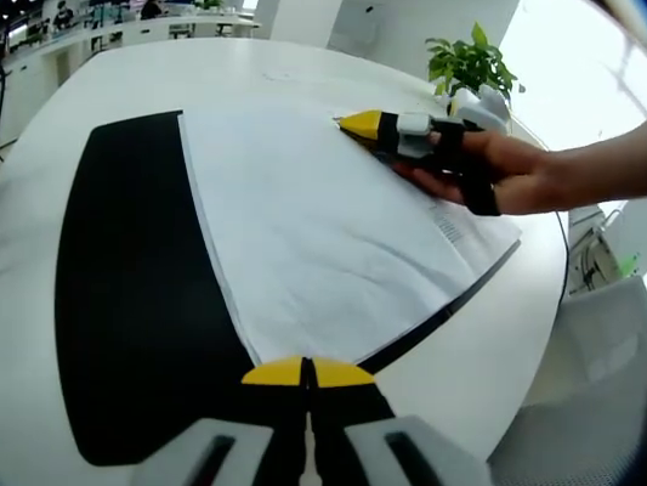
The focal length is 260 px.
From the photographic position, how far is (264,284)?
14.1 cm

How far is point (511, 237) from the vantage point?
269mm

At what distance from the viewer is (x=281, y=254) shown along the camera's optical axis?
157mm

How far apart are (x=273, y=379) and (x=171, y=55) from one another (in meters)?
0.705

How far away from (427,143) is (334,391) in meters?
0.218

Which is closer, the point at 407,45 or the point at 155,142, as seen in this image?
the point at 155,142

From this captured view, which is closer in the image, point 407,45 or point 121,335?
point 121,335

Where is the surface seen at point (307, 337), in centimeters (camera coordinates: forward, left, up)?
(12.9, 0.8, -5.0)

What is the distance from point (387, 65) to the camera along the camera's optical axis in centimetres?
239.9

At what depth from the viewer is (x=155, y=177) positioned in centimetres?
16.6

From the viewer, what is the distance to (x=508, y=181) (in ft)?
0.587

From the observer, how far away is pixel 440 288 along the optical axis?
0.176 meters

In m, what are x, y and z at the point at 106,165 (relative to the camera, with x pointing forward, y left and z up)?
(0.157, 0.190, 0.068)

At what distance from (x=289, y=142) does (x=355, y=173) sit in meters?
0.073

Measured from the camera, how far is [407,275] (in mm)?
175

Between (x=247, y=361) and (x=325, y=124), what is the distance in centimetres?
27.2

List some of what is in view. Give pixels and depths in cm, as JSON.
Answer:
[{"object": "potted plant", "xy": [472, 66], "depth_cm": 61.6}]

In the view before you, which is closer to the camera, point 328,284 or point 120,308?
point 120,308
